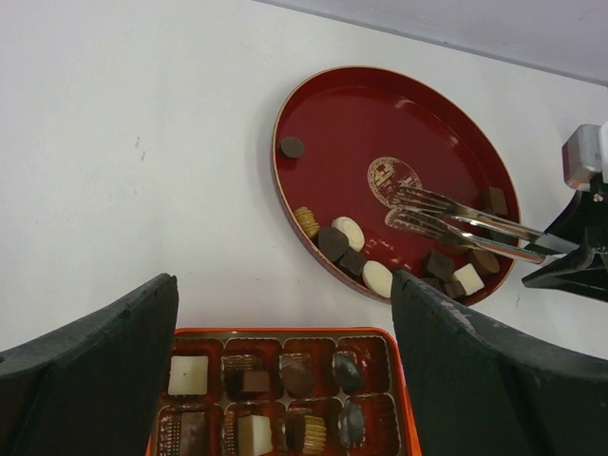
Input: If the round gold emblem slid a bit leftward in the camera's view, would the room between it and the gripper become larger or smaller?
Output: smaller
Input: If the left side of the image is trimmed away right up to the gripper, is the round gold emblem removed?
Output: no
